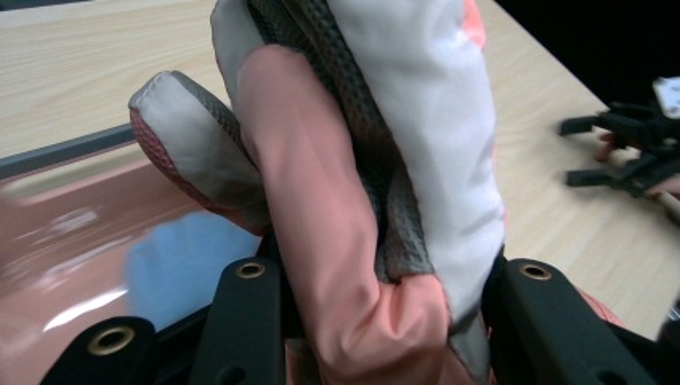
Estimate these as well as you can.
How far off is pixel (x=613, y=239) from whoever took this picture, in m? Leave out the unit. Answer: 0.41
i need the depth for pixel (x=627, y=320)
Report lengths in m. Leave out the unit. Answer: 0.36
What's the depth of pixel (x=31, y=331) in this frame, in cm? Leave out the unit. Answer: 21
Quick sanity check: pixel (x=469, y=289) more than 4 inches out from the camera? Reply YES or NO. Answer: NO
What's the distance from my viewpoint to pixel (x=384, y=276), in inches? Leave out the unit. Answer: 3
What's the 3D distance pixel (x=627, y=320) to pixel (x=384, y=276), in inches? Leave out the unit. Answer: 16
